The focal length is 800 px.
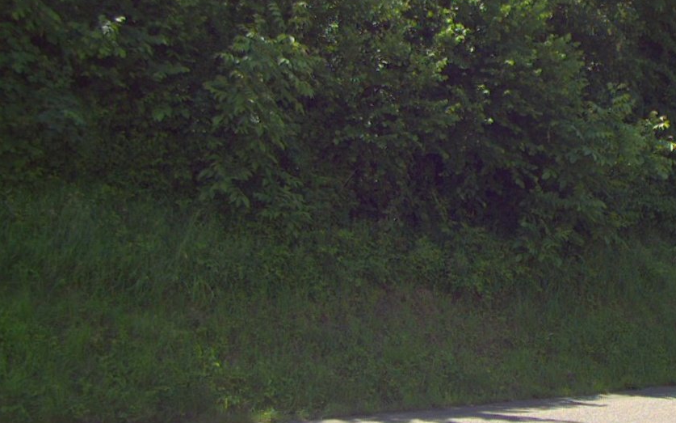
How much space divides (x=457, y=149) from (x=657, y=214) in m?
7.10

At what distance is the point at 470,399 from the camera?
10022mm

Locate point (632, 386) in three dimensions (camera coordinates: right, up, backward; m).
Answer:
(4.47, -2.53, -11.58)

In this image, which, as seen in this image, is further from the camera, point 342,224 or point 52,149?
point 342,224

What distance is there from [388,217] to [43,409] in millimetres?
6417

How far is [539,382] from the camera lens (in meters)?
11.2

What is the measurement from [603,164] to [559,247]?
6.08 feet

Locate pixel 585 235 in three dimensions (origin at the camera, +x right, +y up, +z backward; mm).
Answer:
(5220, -485, -16377)

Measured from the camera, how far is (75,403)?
27.3 ft

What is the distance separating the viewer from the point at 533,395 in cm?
1026

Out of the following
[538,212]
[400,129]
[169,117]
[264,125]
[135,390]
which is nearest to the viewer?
[135,390]

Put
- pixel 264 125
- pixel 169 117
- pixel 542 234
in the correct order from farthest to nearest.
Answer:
pixel 542 234 > pixel 169 117 > pixel 264 125

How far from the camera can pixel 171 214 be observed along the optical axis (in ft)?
38.2

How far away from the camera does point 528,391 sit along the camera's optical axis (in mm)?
10796

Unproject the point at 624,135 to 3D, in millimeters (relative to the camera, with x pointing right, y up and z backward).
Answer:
(5312, 1349, -14456)

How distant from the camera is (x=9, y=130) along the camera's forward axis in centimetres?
1117

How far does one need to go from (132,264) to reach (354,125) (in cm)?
430

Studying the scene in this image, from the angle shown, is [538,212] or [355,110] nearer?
[355,110]

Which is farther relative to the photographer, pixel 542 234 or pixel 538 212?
pixel 538 212

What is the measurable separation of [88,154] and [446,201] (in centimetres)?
642

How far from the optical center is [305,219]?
41.2ft

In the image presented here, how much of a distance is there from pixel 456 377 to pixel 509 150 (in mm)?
4685

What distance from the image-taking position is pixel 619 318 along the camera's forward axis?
14.5 metres
